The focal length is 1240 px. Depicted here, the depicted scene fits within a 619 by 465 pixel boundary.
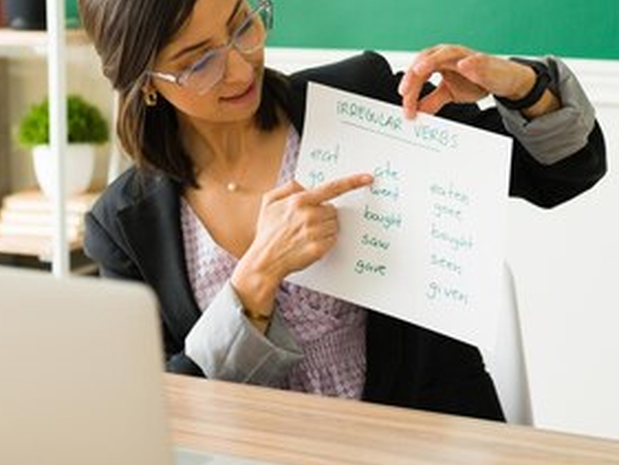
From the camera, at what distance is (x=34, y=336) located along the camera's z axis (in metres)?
0.87

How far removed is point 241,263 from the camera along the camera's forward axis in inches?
55.9

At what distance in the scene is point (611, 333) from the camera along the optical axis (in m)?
2.48

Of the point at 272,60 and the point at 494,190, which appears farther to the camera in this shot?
the point at 272,60

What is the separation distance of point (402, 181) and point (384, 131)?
0.06 m

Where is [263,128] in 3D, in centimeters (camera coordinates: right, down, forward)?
(-6, -14, 170)

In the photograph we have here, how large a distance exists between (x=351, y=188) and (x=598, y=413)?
4.42ft

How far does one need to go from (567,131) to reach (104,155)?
5.04 feet

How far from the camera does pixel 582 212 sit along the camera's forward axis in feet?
8.06

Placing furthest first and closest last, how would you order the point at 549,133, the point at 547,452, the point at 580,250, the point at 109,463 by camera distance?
1. the point at 580,250
2. the point at 549,133
3. the point at 547,452
4. the point at 109,463

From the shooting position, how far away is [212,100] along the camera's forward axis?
5.11 feet

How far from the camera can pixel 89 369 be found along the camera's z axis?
852 mm

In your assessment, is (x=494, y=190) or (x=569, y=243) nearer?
(x=494, y=190)

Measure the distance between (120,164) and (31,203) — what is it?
21cm

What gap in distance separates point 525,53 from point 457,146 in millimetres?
1221

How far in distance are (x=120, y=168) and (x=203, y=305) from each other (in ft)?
4.00

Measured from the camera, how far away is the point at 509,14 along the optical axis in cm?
245

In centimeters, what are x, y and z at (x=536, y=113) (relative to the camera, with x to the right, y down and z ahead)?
(28, -15, 152)

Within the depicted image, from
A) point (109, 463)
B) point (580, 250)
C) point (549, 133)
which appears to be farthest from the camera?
point (580, 250)

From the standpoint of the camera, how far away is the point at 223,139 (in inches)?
66.7

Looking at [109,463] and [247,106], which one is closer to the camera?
[109,463]

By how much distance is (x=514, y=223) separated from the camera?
253cm

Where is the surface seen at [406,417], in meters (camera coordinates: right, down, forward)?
(0.10, 0.18, 1.25)
